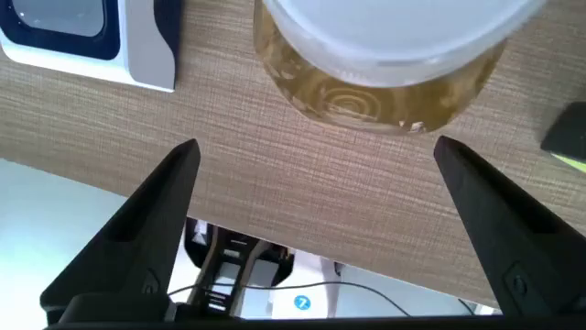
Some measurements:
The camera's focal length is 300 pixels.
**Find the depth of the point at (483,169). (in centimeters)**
9.9

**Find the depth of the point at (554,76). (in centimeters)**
17.9

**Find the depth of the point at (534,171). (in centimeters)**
19.1

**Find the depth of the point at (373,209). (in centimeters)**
21.8

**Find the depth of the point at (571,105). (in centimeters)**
18.0

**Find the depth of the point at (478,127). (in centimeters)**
19.3

